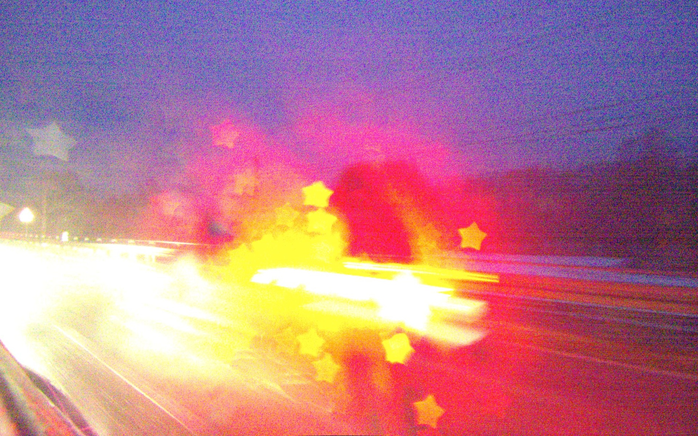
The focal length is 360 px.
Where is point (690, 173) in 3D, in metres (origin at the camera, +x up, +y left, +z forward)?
(4.05, -33.49, 34.97)

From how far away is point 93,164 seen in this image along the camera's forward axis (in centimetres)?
313

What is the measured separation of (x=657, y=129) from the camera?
37006 mm

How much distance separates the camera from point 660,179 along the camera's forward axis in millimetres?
35129

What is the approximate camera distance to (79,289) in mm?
8578

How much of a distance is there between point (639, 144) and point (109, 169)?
49646 millimetres

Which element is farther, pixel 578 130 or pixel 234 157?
pixel 578 130

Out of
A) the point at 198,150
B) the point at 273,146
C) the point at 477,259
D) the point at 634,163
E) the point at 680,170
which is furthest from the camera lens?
the point at 634,163

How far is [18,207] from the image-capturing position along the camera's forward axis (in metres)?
31.5

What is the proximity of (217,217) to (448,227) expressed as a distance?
1.95m

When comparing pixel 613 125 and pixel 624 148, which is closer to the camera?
pixel 613 125

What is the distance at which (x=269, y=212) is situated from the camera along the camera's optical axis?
3368mm

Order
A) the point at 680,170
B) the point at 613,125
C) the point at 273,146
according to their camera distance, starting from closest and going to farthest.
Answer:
the point at 273,146 → the point at 613,125 → the point at 680,170

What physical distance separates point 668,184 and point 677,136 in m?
4.57

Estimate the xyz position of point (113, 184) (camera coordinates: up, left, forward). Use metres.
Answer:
(0.28, 2.03, 3.20)

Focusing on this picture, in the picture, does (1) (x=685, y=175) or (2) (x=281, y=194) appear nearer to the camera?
(2) (x=281, y=194)

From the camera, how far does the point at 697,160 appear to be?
37818mm

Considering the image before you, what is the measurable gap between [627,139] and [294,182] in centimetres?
4732

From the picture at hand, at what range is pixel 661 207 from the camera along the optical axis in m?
36.7

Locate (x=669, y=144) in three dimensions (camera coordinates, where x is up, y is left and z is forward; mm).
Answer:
(6976, -32144, 35745)

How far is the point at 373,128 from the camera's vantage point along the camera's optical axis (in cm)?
197

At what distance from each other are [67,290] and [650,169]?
4817 cm

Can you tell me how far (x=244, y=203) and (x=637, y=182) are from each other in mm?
44813
